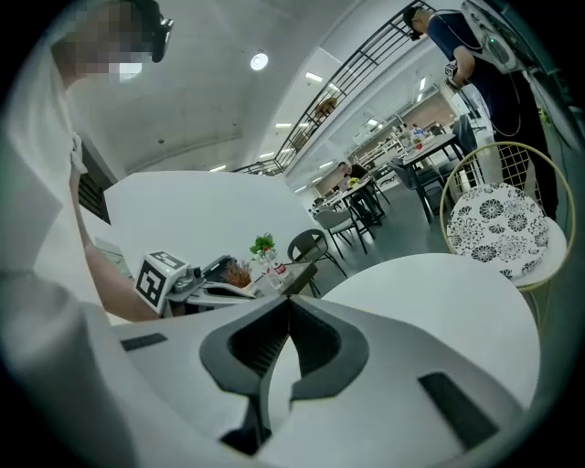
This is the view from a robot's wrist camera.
More than 1.6 metres between the camera and the spot at pixel (x=347, y=167)?
yes

Can you tell how far the spot at pixel (x=235, y=202) is from the camera? In m, please.
2.76 metres

distance from camera to the spot at pixel (x=400, y=204)? In m, please.
2.22 metres

For this image, is the spot at pixel (x=249, y=183) less than 7.1 metres away from the camera?
yes

Which one is deeper in the image, the spot at pixel (x=215, y=193) or the spot at pixel (x=213, y=131)?
the spot at pixel (x=213, y=131)

How far is the spot at pixel (x=228, y=246) from where the picture was taken? In m, please.
2.29 metres

Roughly how far is the spot at pixel (x=249, y=183) from the spot at pixel (x=228, y=246) in the actual scene? In m, please.
1.72 metres

